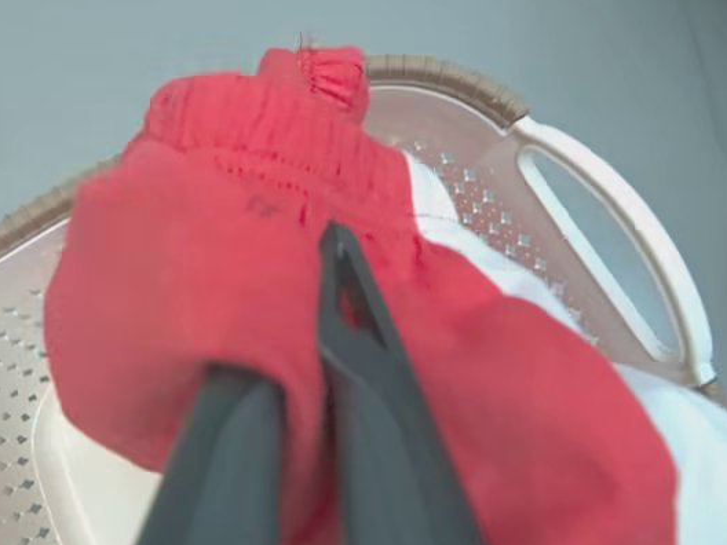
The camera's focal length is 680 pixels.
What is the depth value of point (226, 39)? Roughly 42.9 cm.
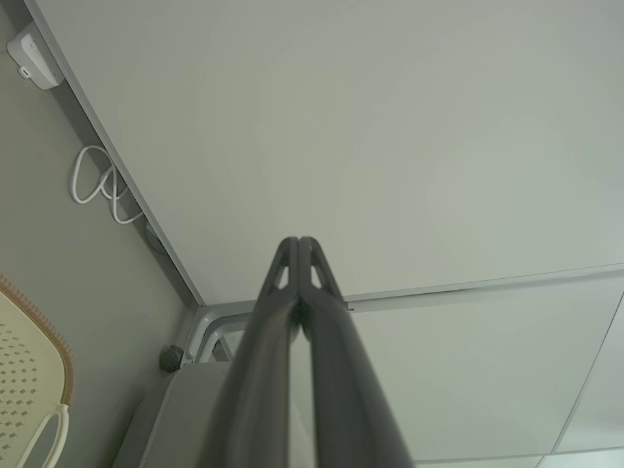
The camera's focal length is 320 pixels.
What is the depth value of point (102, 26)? Roughly 51.3 cm.
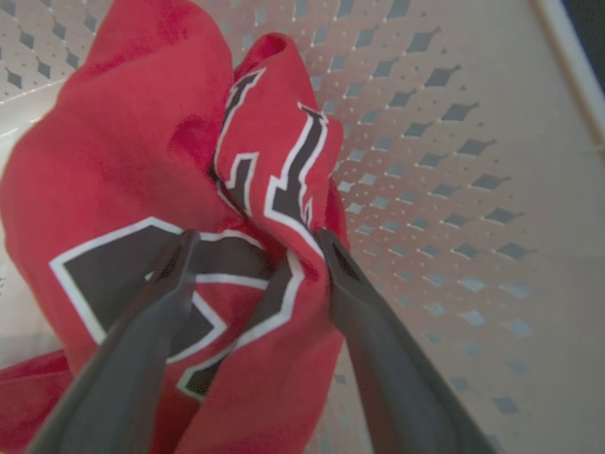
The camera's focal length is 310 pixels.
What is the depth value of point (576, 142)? Roughly 7.6 cm.
